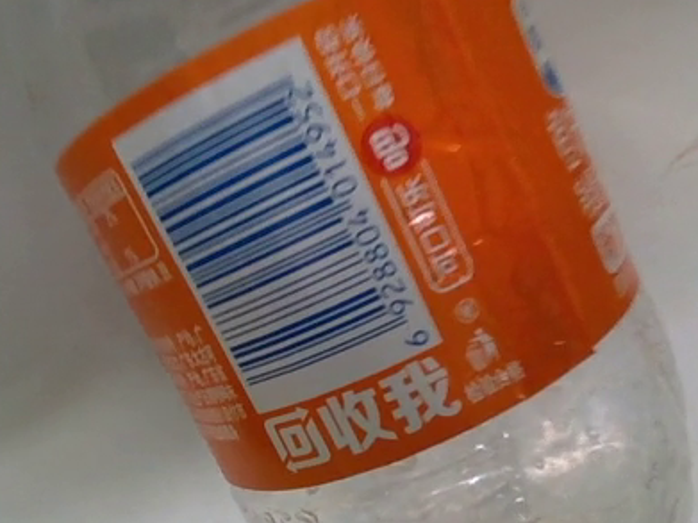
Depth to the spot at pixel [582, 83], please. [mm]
It's roughly 152 mm from the lens.
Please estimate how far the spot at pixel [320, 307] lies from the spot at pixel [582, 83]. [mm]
Just about 104 mm.
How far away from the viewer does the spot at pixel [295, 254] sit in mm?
Its depth is about 73 mm.
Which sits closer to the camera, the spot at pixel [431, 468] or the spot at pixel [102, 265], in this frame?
The spot at pixel [431, 468], by the look of it.
